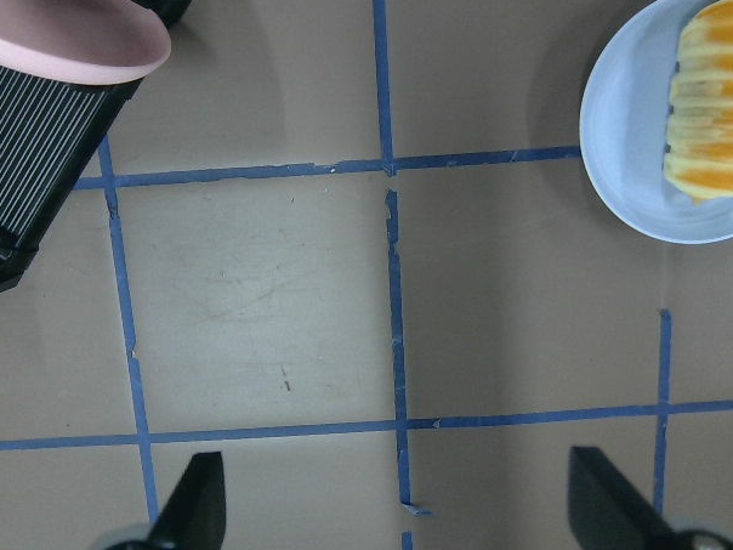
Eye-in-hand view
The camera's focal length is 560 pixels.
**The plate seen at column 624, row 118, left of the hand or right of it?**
right

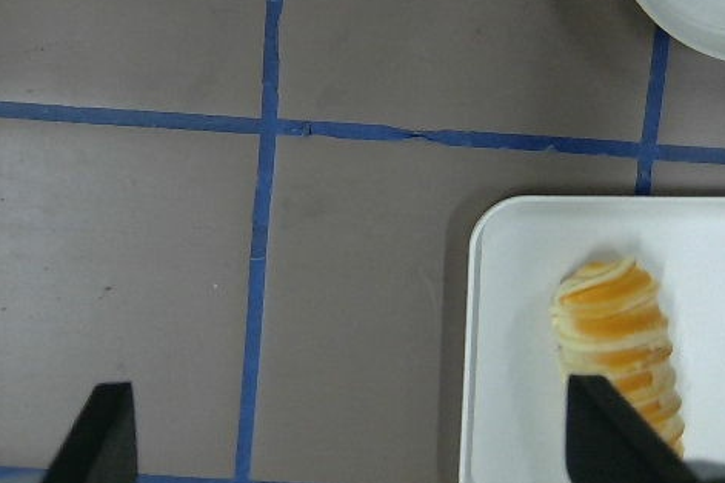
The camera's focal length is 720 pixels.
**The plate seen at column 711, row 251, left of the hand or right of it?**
right

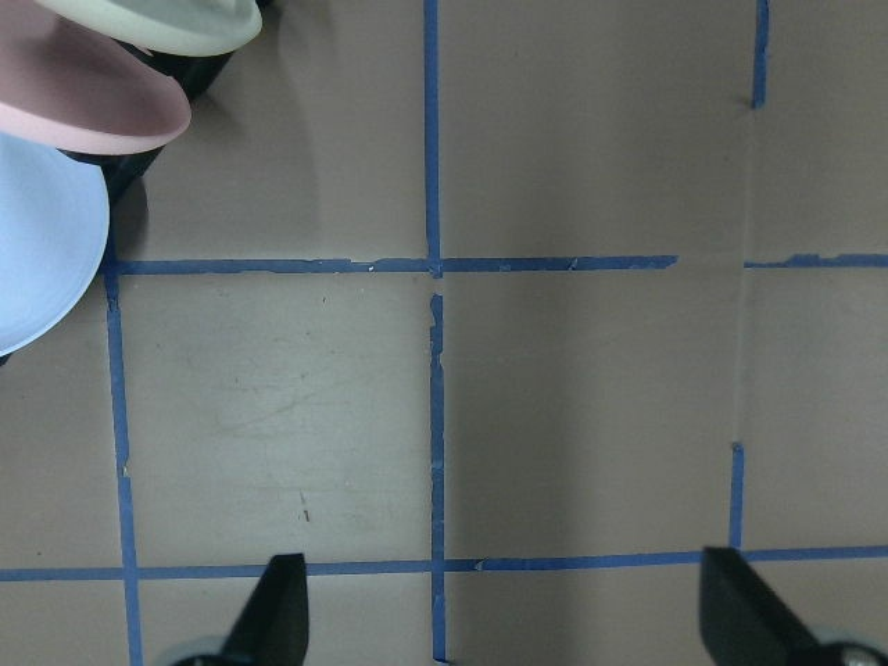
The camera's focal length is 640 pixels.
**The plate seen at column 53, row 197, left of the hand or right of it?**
left

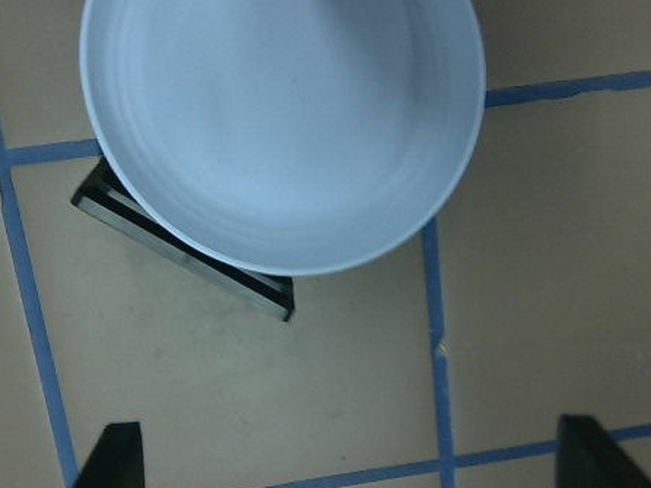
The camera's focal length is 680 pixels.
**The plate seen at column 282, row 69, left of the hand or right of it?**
left

